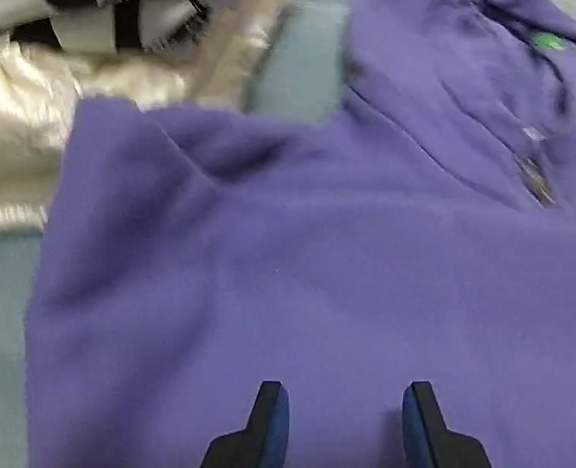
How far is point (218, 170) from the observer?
20.0 centimetres

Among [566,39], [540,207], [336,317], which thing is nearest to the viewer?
[336,317]

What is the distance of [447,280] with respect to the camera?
18.4 cm

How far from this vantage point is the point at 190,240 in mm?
182

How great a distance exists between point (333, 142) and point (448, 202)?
0.061 meters

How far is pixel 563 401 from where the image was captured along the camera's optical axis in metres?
0.150

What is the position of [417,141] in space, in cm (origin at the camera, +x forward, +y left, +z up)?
(23.1, -6.4, 4.7)

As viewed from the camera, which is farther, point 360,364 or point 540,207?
point 540,207

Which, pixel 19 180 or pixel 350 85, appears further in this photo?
pixel 350 85

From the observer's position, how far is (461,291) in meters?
0.181

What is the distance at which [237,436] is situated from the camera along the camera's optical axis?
0.305 feet

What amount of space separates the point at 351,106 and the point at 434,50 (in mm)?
109

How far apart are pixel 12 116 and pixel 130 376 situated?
0.360 feet

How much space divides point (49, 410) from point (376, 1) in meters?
0.321

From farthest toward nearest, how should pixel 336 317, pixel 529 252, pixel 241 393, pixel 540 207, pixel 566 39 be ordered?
pixel 566 39 > pixel 540 207 > pixel 529 252 > pixel 336 317 > pixel 241 393

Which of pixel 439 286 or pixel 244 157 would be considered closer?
pixel 439 286

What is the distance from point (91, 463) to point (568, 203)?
0.822 feet

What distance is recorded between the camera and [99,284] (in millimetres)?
148

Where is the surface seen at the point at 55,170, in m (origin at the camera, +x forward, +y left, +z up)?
(0.186, 0.100, 0.029)

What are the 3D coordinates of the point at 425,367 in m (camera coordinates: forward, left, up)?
(0.157, -0.047, -0.046)

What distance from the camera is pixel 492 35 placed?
321 mm

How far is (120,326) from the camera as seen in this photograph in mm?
147

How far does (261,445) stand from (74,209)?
0.328 feet
